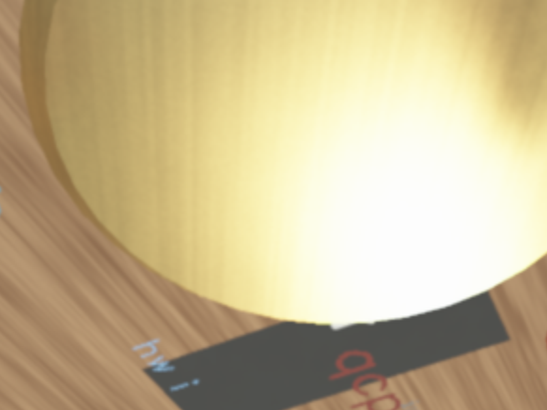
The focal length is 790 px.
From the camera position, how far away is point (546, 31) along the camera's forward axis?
9.3 centimetres

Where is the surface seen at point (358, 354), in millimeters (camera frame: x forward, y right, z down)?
(186, 20, 35)

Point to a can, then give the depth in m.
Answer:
(344, 66), 0.097 m

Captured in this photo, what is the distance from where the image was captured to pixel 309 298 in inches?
4.84

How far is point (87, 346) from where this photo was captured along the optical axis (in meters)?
0.184

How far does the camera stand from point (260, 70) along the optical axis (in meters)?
0.097

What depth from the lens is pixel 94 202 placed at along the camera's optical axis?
0.111 m

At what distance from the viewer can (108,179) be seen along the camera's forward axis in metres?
0.108

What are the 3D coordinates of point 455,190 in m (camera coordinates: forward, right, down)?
(0.109, 0.025, -0.002)

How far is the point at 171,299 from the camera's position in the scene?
17.4 cm

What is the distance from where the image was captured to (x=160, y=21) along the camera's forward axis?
93 millimetres
